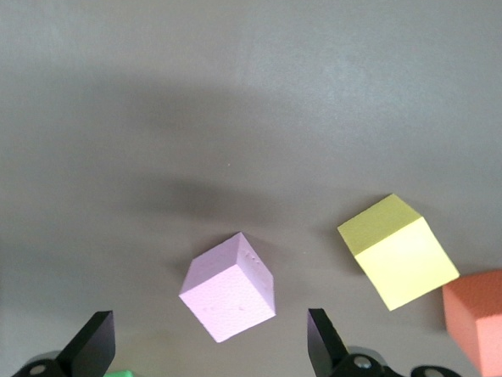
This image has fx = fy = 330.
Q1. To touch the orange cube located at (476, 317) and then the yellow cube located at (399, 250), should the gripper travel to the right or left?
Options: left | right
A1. left

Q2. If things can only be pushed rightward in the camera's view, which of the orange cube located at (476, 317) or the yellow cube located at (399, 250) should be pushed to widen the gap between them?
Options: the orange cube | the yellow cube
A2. the orange cube

